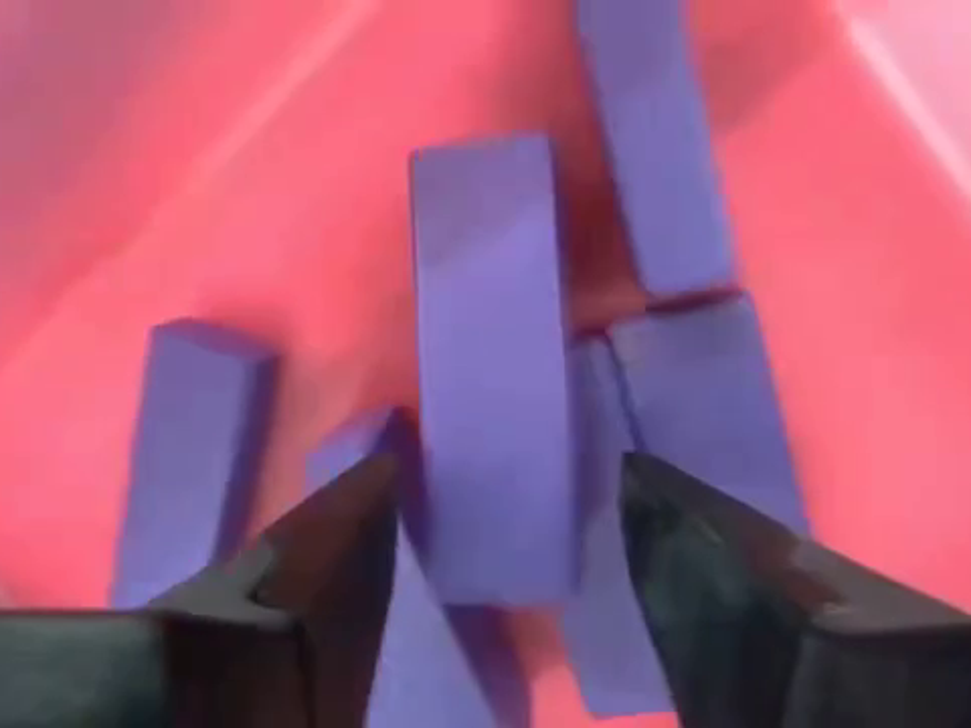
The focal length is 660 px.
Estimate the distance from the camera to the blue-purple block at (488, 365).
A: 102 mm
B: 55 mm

A: 102 mm

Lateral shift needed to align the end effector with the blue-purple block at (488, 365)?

left 5 mm

